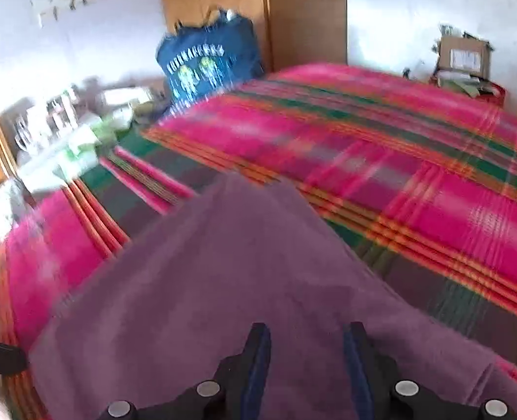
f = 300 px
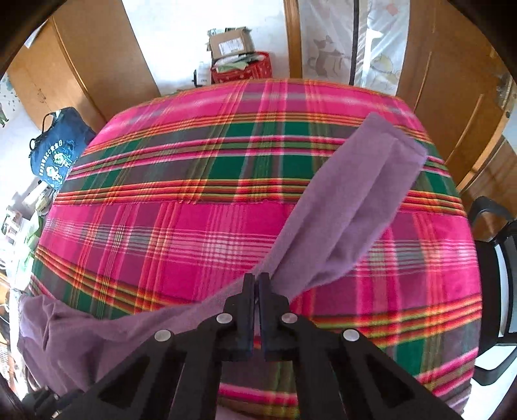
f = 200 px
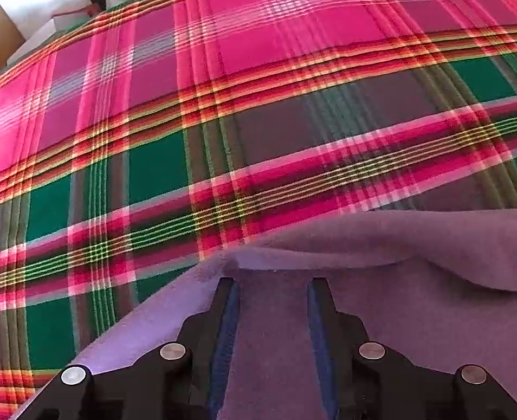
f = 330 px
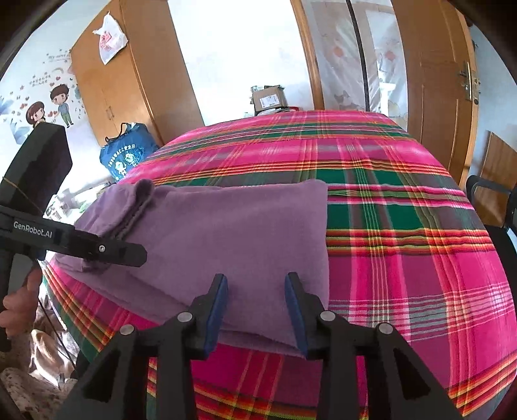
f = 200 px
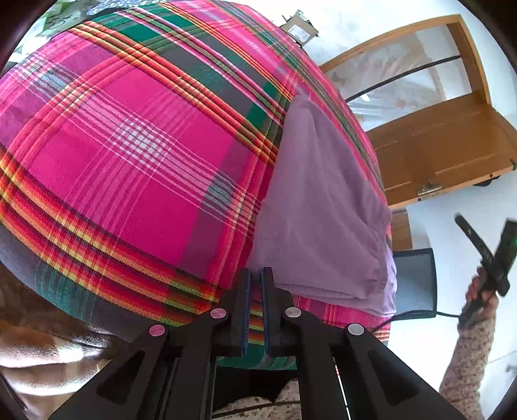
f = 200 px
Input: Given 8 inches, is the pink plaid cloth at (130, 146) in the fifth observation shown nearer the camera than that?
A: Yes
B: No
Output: A
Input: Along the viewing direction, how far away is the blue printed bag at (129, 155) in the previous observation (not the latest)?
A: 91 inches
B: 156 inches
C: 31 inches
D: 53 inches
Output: C
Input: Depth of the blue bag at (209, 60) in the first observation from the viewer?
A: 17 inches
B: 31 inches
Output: B
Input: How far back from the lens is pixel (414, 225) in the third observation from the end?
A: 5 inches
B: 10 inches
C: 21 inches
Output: A
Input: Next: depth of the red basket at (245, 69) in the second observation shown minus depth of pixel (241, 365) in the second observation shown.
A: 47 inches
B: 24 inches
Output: B
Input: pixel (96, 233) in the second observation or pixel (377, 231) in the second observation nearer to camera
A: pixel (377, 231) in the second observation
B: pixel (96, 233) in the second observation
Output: A
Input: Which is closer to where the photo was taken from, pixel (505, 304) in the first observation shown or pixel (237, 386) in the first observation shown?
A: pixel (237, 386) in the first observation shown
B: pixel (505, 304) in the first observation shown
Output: A
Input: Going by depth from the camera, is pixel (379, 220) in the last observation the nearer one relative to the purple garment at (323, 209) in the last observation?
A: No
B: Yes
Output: A
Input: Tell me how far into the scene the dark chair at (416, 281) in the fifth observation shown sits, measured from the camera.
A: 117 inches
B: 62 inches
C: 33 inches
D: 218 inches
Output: C
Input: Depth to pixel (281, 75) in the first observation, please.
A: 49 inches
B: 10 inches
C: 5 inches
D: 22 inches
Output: D
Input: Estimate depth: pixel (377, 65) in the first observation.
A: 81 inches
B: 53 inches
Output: B
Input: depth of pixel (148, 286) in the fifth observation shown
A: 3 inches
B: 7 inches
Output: A
